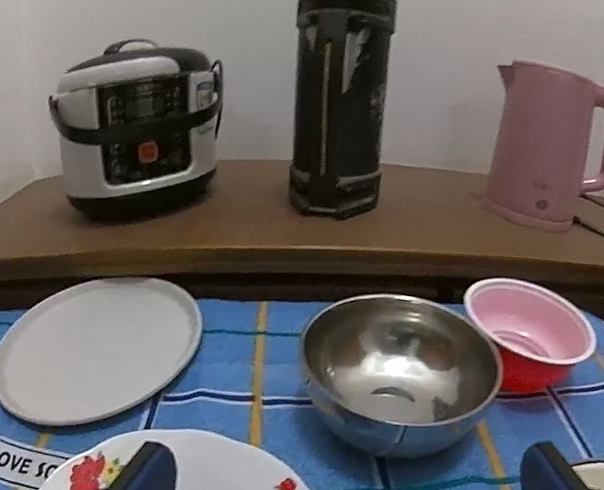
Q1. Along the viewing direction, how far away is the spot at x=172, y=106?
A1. Approximately 44.7cm.

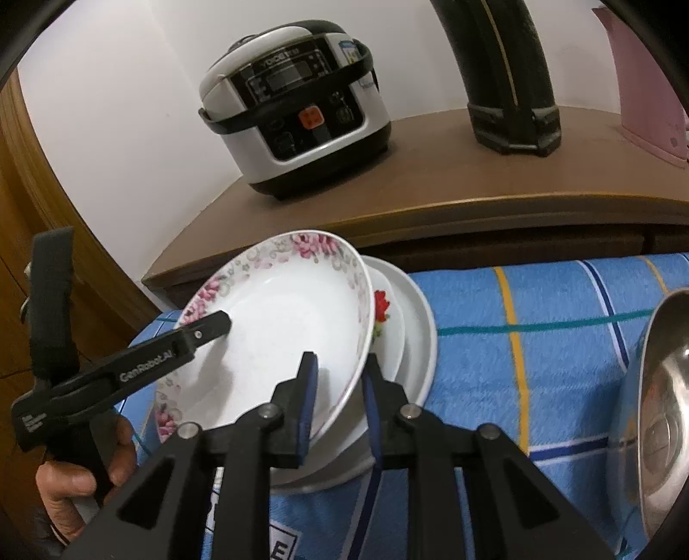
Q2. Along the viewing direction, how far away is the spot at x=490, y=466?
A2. Approximately 4.9cm.

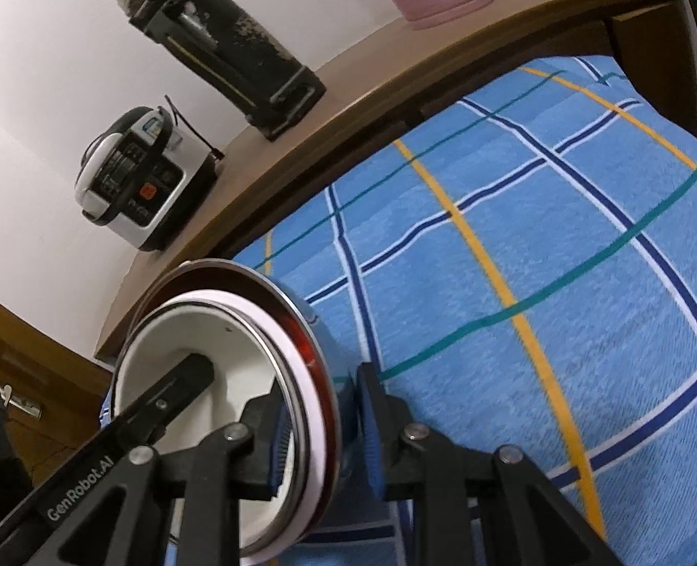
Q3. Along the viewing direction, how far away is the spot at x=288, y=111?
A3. Approximately 34.6cm.

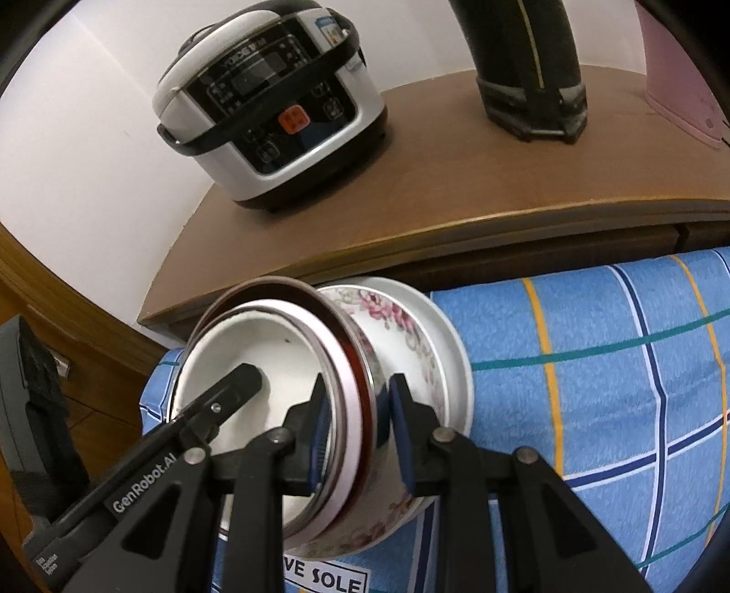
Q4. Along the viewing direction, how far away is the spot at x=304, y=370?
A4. Approximately 14.2cm.

